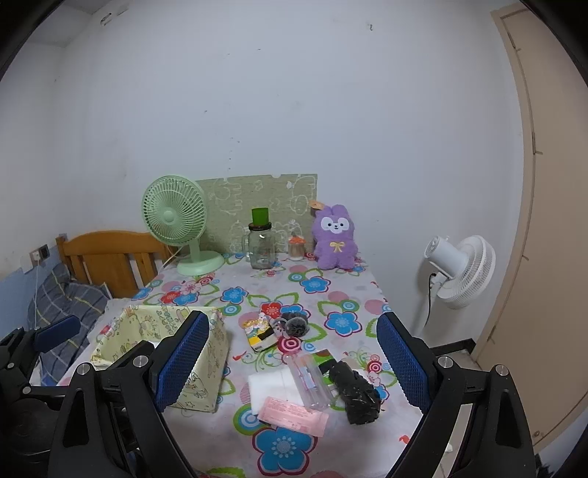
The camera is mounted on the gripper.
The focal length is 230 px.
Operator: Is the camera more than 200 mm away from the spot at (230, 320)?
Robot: Yes.
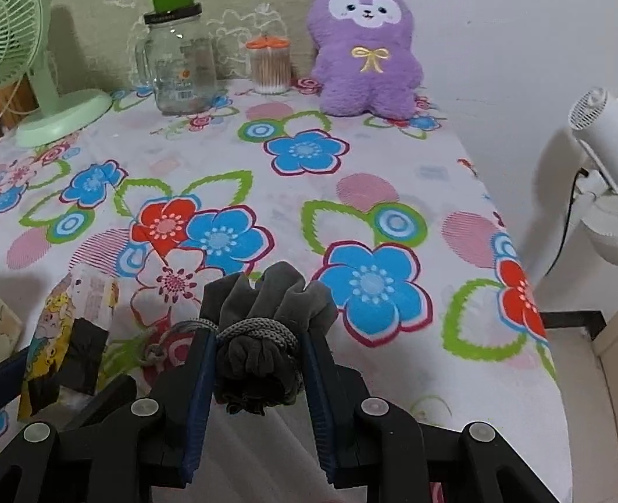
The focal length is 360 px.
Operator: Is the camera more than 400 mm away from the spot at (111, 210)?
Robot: No.
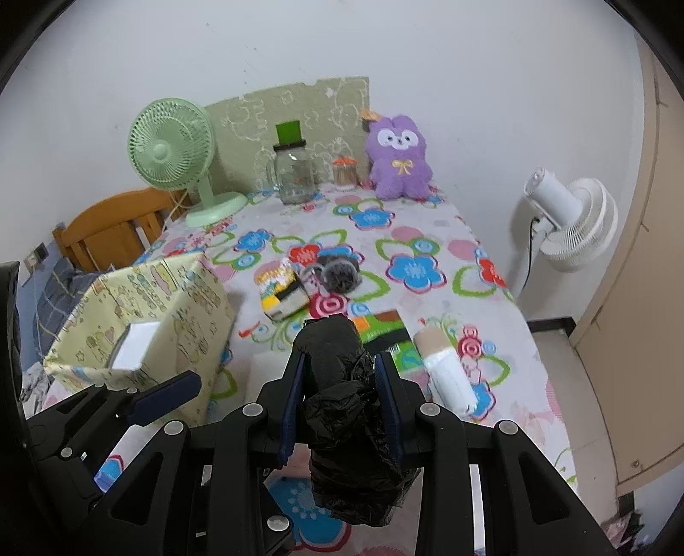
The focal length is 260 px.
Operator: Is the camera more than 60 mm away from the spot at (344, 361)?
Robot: Yes.
